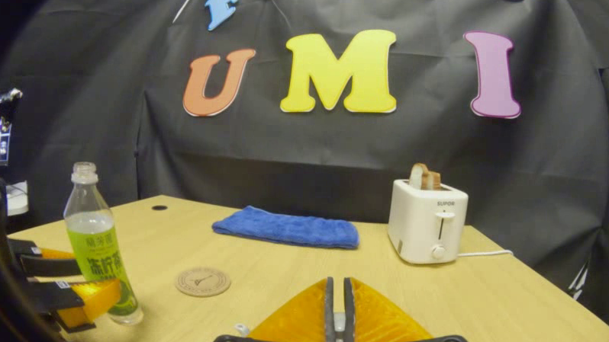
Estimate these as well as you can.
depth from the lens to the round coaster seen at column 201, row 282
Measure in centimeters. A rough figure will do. About 33 centimeters
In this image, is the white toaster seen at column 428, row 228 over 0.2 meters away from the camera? Yes
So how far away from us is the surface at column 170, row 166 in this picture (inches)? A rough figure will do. About 36 inches
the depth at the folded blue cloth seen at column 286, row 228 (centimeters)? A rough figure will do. About 57 centimeters
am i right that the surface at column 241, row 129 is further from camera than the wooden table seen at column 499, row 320 Yes
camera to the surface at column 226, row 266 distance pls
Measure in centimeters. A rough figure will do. About 41 centimeters
